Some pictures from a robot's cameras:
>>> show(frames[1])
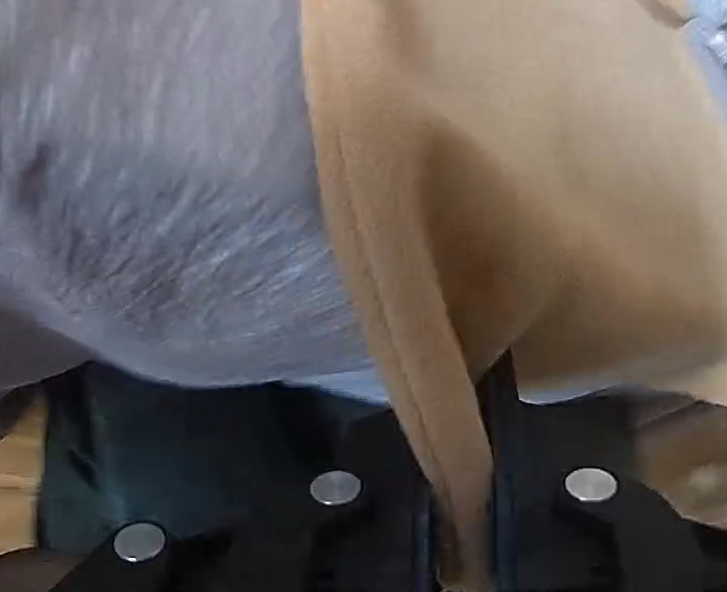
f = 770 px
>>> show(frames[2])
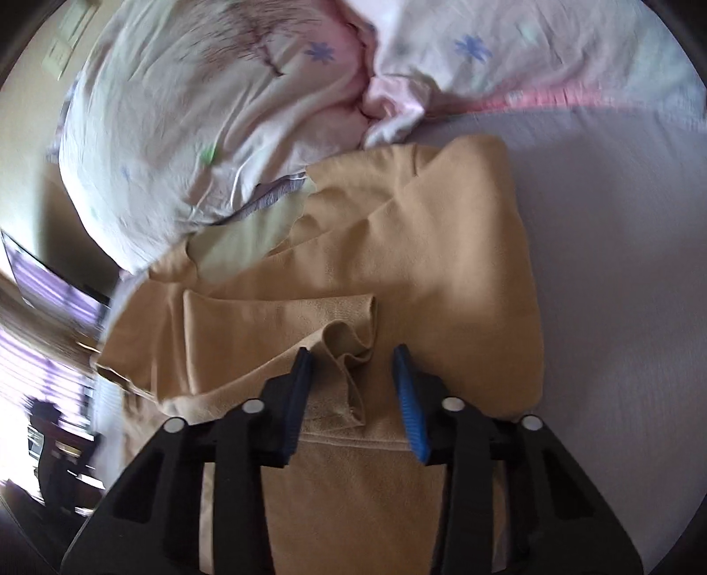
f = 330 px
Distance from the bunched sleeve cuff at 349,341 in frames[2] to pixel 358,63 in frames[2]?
As the crow flies, pixel 358,63 in frames[2] to the bunched sleeve cuff at 349,341 in frames[2] is 23.9 centimeters.
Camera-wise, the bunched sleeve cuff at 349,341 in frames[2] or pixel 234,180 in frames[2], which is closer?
Comparing the bunched sleeve cuff at 349,341 in frames[2] and pixel 234,180 in frames[2], the smaller distance from the camera belongs to the bunched sleeve cuff at 349,341 in frames[2].
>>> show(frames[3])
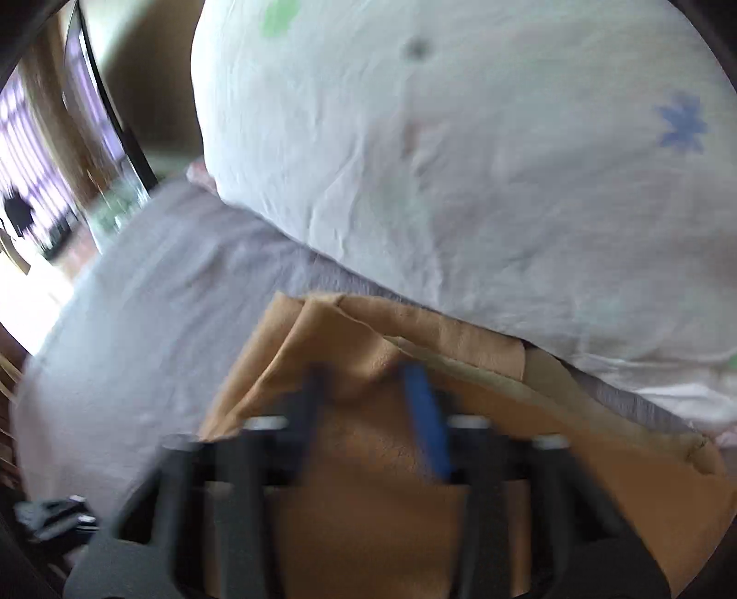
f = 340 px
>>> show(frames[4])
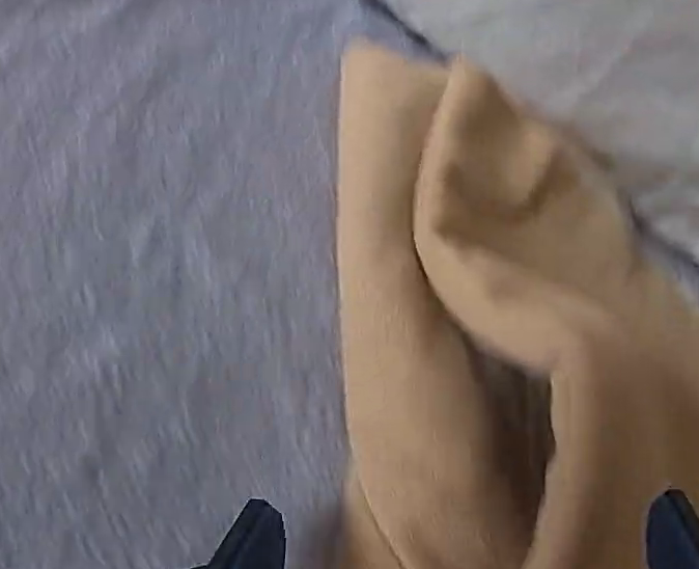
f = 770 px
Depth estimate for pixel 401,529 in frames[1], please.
The scene depth at pixel 401,529 in frames[1] is 7.9 centimeters.
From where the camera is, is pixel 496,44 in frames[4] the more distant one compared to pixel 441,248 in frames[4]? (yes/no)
Yes
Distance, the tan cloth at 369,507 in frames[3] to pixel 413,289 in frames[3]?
The estimated distance from pixel 413,289 in frames[3] to the tan cloth at 369,507 in frames[3] is 12.8 centimeters.
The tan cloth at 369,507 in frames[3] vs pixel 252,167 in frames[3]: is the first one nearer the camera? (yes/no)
Yes
